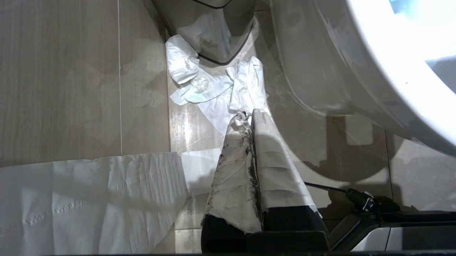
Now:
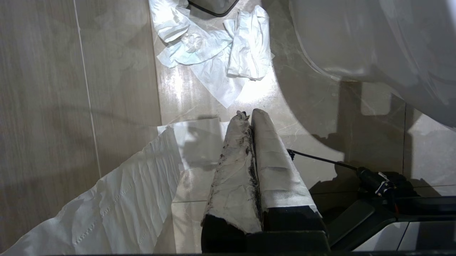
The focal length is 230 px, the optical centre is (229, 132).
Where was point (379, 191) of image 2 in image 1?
[366, 207]
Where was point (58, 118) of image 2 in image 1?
[101, 126]
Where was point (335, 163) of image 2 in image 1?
[328, 189]
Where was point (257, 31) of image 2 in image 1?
[253, 75]
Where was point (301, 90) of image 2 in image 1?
[293, 124]
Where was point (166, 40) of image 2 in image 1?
[179, 82]
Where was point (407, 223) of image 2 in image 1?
[389, 228]
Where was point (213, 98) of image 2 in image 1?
[216, 131]
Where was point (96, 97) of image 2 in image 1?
[125, 117]
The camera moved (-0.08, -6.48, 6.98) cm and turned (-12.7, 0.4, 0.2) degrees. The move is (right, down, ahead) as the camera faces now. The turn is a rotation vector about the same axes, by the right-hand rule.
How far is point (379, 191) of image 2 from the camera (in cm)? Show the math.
In image 1: (366, 207)
Lens distortion: small
Without the rotation = (366, 207) rotated by (12.7, -0.4, -0.2) degrees = (358, 153)
Disparity in y = 153 - 191 = -38 px
Pixels from centre = 153 - 132 = 21 px
Depth = (focal length * move down - pixels from centre * move ahead) / disparity = (230 * (-6.48) - 21 * 6.98) / (-38) = (-1490.4 - 146.58) / (-38) = -1636.98 / (-38) = 43.1 cm
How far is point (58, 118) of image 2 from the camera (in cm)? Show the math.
In image 1: (101, 126)
Lens distortion: small
Without the rotation = (101, 126) rotated by (12.7, -0.4, -0.2) degrees = (95, 74)
Disparity in y = 74 - 118 = -44 px
Pixels from centre = 74 - 132 = -58 px
Depth = (focal length * move down - pixels from centre * move ahead) / disparity = (230 * (-6.48) - (-58) * 6.98) / (-44) = (-1490.4 - (-404.84)) / (-44) = -1085.56 / (-44) = 24.7 cm
